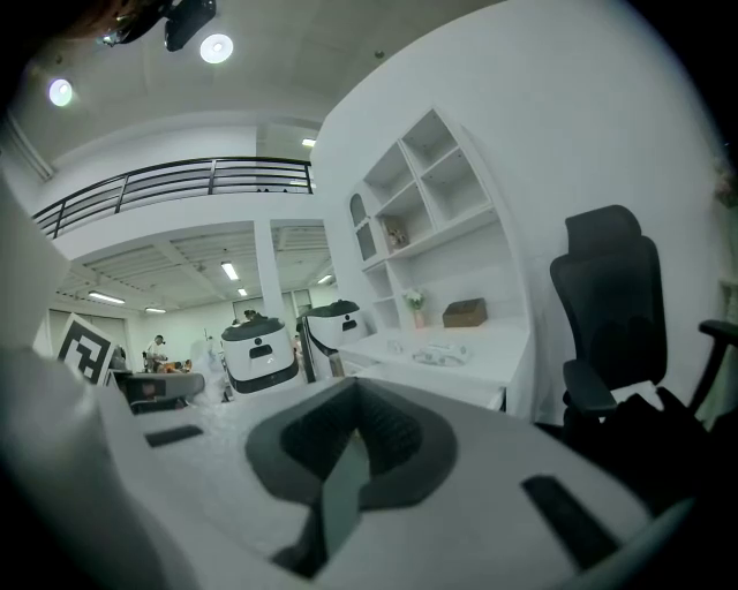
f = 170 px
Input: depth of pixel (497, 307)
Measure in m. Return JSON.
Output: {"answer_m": 0.799}
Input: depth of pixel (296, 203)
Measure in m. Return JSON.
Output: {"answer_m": 2.180}
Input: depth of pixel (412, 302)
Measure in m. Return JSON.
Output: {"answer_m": 1.099}
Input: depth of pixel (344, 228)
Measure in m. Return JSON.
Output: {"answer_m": 1.908}
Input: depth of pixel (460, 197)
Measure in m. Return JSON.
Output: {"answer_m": 0.837}
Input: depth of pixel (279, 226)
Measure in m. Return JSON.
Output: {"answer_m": 2.206}
